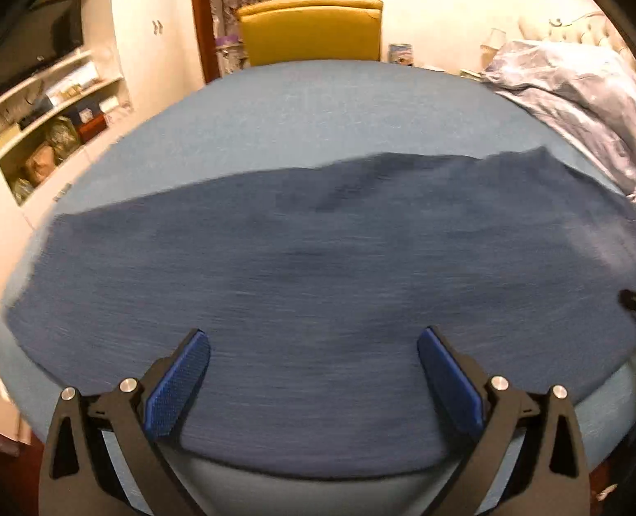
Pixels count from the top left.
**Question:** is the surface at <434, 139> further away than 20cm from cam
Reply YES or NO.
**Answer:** YES

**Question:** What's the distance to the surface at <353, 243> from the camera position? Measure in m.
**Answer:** The surface at <353, 243> sits about 0.14m away.

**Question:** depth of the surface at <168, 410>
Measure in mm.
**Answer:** It's roughly 64mm from the lens.

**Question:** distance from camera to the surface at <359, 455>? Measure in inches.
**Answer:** I'd say 3in.

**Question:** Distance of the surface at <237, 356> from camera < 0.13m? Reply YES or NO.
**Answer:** YES

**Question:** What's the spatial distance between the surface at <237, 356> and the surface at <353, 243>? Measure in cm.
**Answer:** ~8cm

